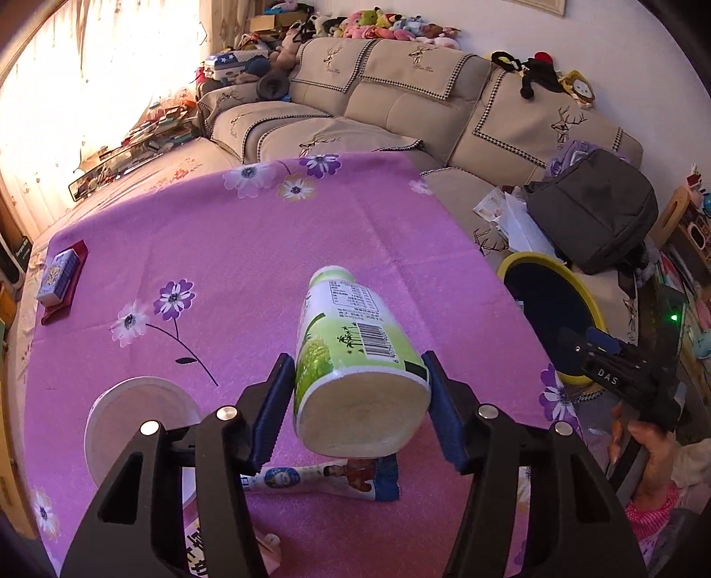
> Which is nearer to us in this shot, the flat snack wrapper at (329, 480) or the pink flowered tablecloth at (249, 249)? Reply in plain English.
Closer: the flat snack wrapper
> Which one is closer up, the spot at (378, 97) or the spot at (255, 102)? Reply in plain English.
The closer one is the spot at (378, 97).
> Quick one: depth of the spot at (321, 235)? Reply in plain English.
The spot at (321, 235) sits about 0.291 m away.
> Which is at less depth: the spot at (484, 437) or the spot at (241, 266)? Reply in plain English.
The spot at (484, 437), it seems.
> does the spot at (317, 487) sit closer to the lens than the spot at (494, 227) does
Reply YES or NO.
YES
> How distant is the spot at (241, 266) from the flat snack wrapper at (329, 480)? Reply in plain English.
My estimate is 0.208 m.
